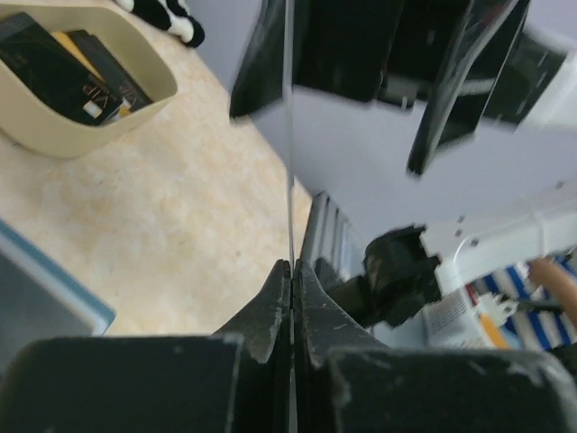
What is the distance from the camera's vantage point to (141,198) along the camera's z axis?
1.094ft

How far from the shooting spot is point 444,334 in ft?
2.469

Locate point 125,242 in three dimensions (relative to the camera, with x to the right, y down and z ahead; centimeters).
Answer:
(-12.3, 1.9, 29.4)

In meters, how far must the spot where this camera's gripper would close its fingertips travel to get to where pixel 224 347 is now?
0.116

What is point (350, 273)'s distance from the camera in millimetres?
640

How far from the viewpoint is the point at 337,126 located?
0.696m

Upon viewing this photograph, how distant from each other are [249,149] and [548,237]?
0.389 metres

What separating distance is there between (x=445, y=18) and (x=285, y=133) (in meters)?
0.550

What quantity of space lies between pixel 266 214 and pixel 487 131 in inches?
16.75

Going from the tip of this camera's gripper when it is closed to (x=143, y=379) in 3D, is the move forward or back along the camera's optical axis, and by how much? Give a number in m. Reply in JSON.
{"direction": "back", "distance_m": 0.118}

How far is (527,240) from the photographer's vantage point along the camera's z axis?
385 millimetres

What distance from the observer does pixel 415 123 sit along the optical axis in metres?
0.675

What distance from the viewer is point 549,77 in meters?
0.257

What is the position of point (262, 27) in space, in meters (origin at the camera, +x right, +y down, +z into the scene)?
(-0.009, -0.067, 0.138)

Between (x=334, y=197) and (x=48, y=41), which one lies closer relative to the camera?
(x=48, y=41)

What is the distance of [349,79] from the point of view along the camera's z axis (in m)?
0.188

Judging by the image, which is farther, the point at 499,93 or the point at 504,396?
the point at 499,93

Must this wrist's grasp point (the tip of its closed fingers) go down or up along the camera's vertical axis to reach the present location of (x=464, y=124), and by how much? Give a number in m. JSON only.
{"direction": "up", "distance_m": 0.061}

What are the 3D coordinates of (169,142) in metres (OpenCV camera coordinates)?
(-0.126, -0.079, 0.413)

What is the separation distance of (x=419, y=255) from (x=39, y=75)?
1.207 ft

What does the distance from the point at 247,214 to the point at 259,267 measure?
73mm

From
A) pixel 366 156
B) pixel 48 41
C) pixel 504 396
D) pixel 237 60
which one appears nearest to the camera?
pixel 504 396

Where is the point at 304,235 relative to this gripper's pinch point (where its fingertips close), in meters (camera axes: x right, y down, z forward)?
(0.022, 0.009, 0.428)

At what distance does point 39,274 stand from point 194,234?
16.5cm

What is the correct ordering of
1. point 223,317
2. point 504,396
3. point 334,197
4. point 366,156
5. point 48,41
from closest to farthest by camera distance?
1. point 504,396
2. point 48,41
3. point 223,317
4. point 366,156
5. point 334,197

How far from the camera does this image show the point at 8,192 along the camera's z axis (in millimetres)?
239

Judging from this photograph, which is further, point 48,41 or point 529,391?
point 48,41
